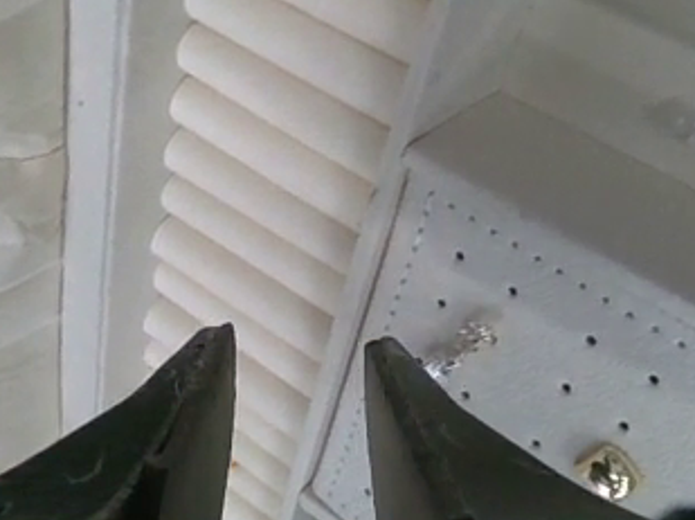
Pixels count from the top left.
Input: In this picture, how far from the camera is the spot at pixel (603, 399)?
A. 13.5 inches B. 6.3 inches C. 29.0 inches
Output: B.
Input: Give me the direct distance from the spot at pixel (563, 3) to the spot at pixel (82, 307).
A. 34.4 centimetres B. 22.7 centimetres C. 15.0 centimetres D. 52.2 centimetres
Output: C.
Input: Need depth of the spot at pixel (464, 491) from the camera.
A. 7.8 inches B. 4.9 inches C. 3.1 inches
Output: C.
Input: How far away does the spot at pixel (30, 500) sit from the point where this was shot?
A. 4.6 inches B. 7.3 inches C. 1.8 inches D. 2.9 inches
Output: D.
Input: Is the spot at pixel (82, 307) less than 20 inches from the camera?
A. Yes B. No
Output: A.
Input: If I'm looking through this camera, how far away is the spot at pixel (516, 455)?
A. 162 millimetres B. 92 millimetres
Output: B.
